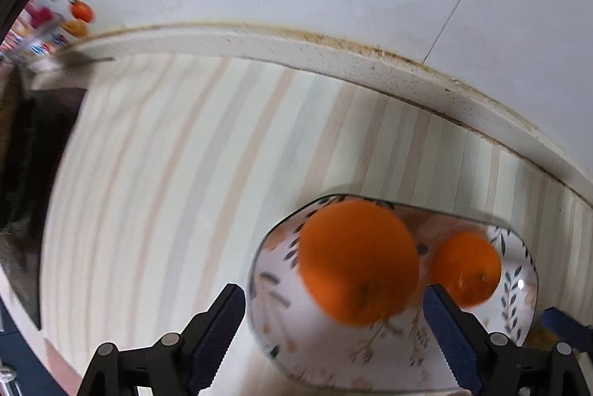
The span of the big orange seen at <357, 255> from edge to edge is 2.7 inches.
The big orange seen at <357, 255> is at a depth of 5.3 inches.
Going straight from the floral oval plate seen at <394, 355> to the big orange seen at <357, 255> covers 4.9 inches.
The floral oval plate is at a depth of 7.7 inches.
